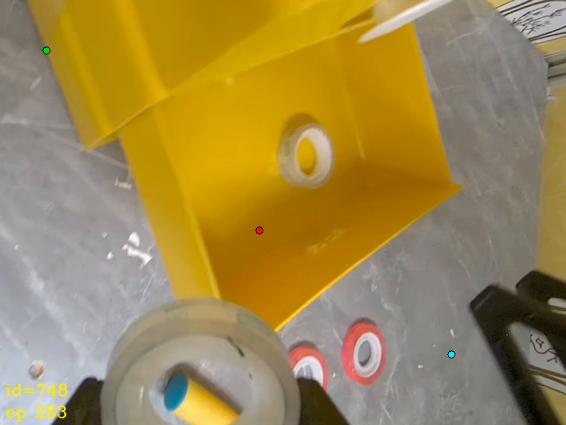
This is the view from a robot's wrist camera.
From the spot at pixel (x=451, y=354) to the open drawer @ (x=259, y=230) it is 14.7 inches.
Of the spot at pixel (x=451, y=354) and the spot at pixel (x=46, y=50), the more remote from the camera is the spot at pixel (x=451, y=354).
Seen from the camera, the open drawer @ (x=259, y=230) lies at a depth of 10.1 inches.
